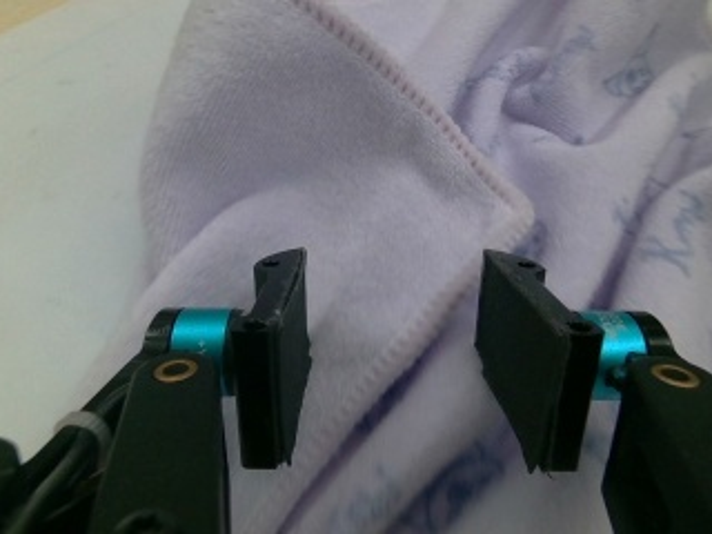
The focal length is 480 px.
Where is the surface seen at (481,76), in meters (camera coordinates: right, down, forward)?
(0.042, -0.063, 0.161)

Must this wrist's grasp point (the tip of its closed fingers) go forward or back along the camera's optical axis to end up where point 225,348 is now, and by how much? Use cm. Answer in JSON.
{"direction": "back", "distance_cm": 3.7}

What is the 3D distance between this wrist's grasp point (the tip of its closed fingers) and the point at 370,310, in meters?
0.014

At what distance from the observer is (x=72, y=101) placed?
162mm

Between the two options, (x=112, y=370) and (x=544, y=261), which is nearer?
(x=112, y=370)

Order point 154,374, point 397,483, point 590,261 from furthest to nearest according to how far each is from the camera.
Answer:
point 590,261
point 397,483
point 154,374

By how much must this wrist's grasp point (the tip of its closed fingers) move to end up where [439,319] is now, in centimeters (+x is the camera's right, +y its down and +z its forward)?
(0.9, 0.5, -1.2)

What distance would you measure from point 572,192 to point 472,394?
0.069 m

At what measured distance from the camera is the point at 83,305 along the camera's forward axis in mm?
127

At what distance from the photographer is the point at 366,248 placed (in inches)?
4.24

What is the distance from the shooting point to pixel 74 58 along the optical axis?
17.3 centimetres

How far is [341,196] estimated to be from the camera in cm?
11.5

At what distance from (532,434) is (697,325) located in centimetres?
5.1

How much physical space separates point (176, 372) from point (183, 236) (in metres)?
0.049

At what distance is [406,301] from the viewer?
10.2 centimetres

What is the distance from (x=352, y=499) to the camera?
8.8 cm

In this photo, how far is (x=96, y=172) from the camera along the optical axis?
14.8 centimetres

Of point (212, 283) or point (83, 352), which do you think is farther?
point (83, 352)

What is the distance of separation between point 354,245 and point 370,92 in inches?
1.33

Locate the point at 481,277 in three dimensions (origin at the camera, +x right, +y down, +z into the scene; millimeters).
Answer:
(26, 2, 99)

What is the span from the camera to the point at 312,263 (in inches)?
4.19

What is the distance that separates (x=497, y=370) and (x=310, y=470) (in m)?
0.040

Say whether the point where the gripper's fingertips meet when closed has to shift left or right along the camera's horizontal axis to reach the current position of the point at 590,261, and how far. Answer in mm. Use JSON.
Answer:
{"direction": "right", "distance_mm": 46}

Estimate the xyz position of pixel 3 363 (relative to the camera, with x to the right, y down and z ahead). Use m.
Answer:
(-0.089, 0.024, 0.118)

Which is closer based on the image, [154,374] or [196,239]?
[154,374]

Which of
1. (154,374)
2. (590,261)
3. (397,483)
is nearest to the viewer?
(154,374)

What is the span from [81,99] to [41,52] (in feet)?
0.104
